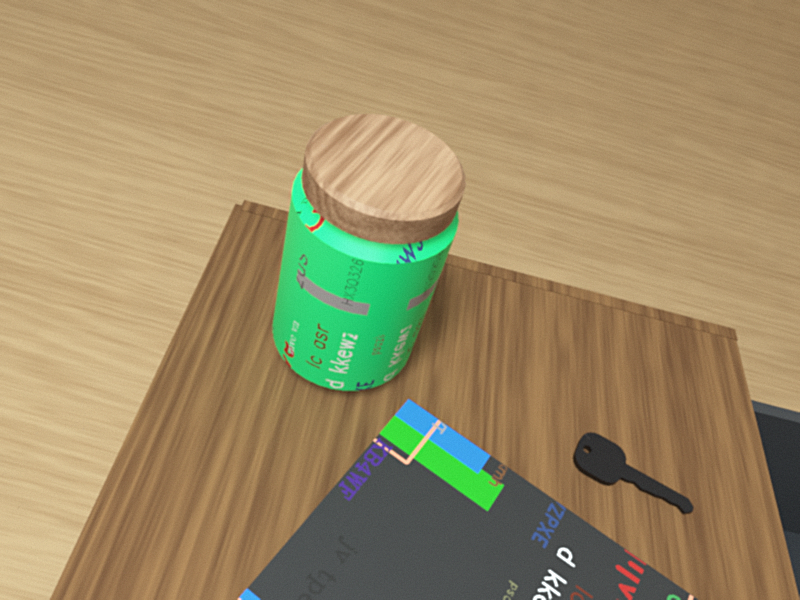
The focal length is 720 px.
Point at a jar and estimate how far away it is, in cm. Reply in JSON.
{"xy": [364, 248], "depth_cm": 25.1}
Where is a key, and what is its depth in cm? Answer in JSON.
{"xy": [615, 469], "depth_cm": 31.6}
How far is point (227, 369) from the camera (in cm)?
31.0
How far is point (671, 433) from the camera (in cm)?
34.1
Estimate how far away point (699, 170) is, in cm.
110.8
